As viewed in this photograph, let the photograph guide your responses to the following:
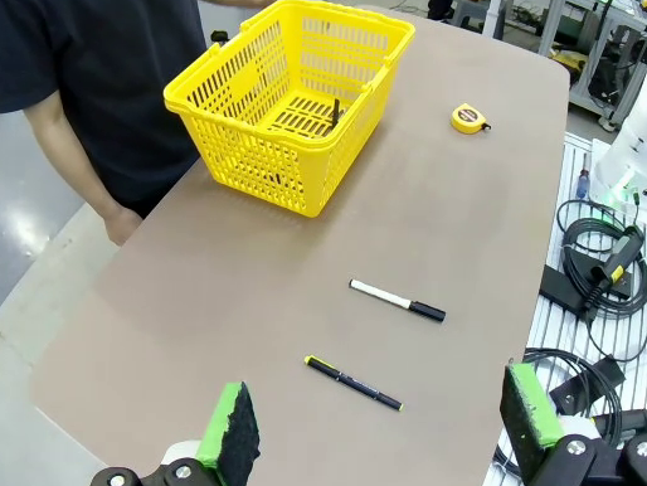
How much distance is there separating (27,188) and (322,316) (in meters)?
2.103

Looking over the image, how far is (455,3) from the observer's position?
2599 millimetres

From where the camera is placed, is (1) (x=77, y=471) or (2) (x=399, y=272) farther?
(1) (x=77, y=471)

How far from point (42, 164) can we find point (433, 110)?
6.970 feet

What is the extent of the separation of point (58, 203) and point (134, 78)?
1544 millimetres

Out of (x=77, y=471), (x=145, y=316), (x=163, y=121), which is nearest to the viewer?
(x=145, y=316)

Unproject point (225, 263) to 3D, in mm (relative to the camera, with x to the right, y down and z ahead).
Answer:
(-140, 30, 643)

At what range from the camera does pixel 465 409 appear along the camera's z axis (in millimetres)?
519

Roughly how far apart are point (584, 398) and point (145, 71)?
923 mm

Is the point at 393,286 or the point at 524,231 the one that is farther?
the point at 524,231

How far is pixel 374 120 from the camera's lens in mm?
754

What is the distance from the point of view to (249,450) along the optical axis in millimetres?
125

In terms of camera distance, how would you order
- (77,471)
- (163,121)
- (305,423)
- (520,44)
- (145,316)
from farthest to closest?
1. (520,44)
2. (77,471)
3. (163,121)
4. (145,316)
5. (305,423)

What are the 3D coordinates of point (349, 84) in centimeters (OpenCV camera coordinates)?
(4.6, -29.2, 80.9)

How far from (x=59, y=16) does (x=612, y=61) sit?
111.53 inches

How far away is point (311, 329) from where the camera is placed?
585 mm

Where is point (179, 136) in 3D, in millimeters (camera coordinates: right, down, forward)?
(-280, -205, 837)

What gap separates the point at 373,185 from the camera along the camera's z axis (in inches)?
28.75

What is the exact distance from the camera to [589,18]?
221.6cm

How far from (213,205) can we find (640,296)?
82.3 centimetres

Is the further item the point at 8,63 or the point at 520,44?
the point at 520,44

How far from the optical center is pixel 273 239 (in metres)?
0.668

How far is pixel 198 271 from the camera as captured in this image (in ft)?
2.087
